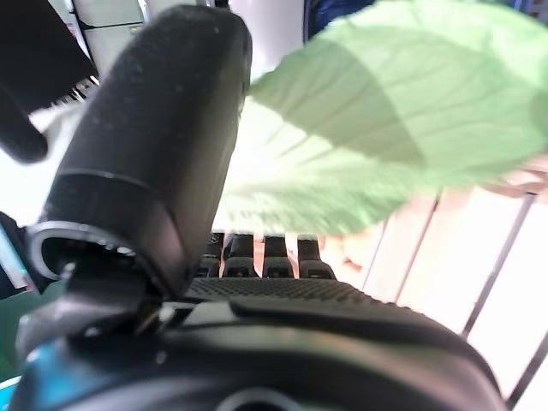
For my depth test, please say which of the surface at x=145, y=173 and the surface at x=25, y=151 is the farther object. The surface at x=25, y=151.
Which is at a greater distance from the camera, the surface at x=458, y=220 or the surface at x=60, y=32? The surface at x=458, y=220.
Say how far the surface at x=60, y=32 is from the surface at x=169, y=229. About 22.1 centimeters.
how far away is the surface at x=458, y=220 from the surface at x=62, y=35 About 48.4 centimeters.
